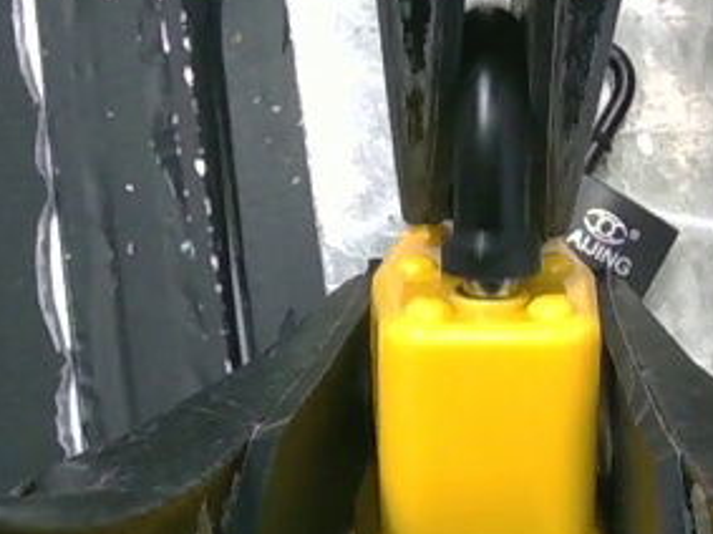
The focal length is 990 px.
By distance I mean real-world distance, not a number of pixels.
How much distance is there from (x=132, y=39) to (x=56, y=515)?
0.375 m

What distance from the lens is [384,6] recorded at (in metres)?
0.098

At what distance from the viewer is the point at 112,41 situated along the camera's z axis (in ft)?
1.377

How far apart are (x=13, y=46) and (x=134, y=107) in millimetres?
57

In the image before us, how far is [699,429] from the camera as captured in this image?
85 millimetres

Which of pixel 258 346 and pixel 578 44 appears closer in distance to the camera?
pixel 578 44

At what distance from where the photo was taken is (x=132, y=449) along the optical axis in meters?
0.090

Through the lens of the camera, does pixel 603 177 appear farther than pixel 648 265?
Yes

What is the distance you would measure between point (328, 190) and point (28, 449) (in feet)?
0.501

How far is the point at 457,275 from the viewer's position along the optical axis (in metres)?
0.106

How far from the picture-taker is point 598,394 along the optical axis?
104 millimetres

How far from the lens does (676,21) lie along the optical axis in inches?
14.73

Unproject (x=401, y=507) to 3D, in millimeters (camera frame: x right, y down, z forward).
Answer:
(5, 25, 106)

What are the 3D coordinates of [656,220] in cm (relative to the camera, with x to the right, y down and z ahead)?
(10.9, -1.7, 35.2)

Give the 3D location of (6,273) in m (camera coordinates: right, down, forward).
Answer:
(-0.137, 0.001, 0.421)

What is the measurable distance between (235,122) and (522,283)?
32.3 centimetres

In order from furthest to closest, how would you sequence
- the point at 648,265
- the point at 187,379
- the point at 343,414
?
the point at 187,379 → the point at 648,265 → the point at 343,414

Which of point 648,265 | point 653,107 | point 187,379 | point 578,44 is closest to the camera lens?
point 578,44

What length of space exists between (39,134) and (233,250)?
0.091 metres

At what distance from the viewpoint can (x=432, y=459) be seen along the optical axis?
0.103 meters

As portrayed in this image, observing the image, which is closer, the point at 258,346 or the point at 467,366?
the point at 467,366

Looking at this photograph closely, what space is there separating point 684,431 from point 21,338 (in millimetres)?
369

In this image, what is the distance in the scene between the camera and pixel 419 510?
105 mm
